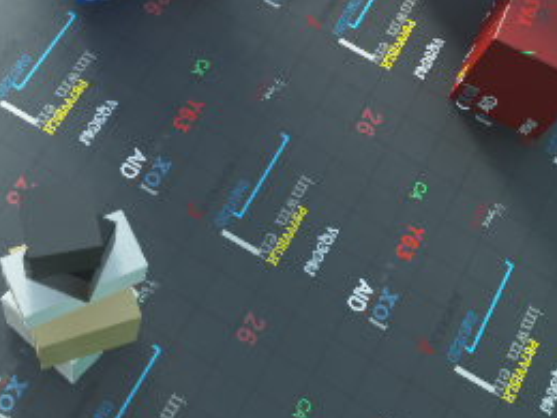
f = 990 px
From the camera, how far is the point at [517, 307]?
The range from the camera to the point at [517, 307] is 25 inches.

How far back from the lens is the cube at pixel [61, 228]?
The image puts the cube at pixel [61, 228] at a depth of 15 inches.

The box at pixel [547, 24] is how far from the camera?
The box at pixel [547, 24] has a depth from the camera of 24 inches.

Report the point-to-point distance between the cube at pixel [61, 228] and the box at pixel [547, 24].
The cube at pixel [61, 228] and the box at pixel [547, 24] sit about 14 inches from each other.

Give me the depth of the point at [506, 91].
The range from the camera to the point at [506, 91] is 25 inches.

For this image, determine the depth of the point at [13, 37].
The image puts the point at [13, 37] at a depth of 25 inches.

